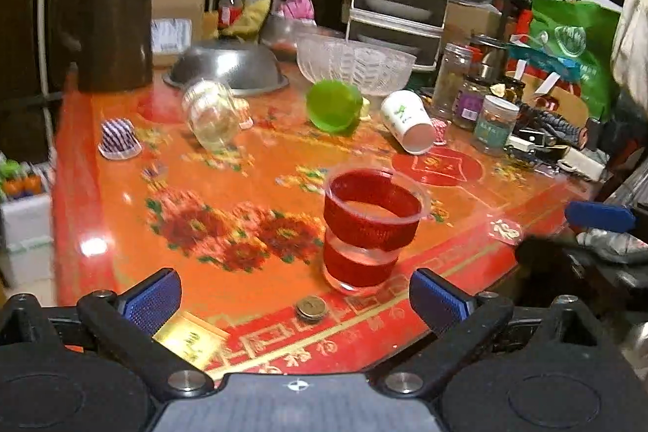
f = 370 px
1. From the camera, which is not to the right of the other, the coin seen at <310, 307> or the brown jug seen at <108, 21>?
the brown jug
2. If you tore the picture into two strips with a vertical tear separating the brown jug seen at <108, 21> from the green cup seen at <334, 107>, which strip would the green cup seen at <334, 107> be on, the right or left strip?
right
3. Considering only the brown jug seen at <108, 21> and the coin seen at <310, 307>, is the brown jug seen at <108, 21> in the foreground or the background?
the background
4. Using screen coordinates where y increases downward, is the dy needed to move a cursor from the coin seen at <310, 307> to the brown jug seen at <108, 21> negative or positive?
negative
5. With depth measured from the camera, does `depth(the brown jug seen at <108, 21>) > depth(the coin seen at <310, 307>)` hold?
yes
